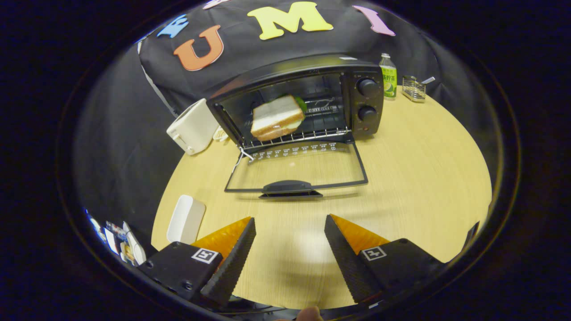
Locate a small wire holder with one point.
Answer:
(413,88)

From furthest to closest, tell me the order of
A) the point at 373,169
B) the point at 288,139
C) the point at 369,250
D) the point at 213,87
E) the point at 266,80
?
the point at 213,87
the point at 288,139
the point at 373,169
the point at 266,80
the point at 369,250

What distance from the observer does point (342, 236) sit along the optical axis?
0.10 metres

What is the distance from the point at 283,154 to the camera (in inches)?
13.67

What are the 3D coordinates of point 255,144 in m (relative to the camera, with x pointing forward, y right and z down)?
(0.346, -0.085, -0.052)

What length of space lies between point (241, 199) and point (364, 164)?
0.27 meters

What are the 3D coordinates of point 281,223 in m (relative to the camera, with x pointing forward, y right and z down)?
(0.235, -0.015, 0.124)

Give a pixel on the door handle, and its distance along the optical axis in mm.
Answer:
(289, 187), 231 mm

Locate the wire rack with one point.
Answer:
(296, 136)

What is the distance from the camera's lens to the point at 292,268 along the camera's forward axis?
16.9cm

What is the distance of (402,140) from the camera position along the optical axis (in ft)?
0.89

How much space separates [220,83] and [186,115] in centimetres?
34.3

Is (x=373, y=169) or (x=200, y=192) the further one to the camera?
(x=200, y=192)

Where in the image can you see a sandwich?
[276, 117]

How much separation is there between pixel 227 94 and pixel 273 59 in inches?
18.57

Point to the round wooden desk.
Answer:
[424, 169]

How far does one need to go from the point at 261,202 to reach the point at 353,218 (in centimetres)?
17.8

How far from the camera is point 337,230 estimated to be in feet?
0.36

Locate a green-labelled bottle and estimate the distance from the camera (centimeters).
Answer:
(388, 76), 28.0 centimeters

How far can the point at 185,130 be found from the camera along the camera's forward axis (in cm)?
38.5

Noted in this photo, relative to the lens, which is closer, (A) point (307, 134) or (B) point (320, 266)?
(B) point (320, 266)

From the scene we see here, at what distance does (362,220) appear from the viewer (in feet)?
0.66

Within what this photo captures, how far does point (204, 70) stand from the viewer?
48.4cm
